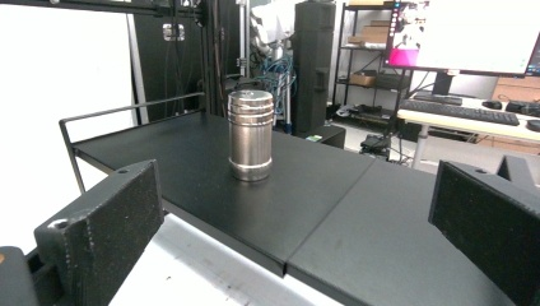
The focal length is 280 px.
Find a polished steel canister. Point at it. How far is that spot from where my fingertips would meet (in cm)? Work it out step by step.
Where the fingertips would meet: pixel (291, 173), depth ≈ 11.2 cm
Polished steel canister: pixel (250, 107), depth ≈ 23.6 cm
Forward = object depth - fingertip depth = 23.6 - 11.2 = 12.4 cm
Right of the fingertips ≈ -2.5 cm
Down from the fingertips ≈ -4.7 cm
Straight-line distance = √(forward² + right² + down²) = √(12.4² + (-2.5)² + (-4.7)²) = 13.5 cm
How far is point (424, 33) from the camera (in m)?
1.34
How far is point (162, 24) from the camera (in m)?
1.88
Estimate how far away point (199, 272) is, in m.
0.34
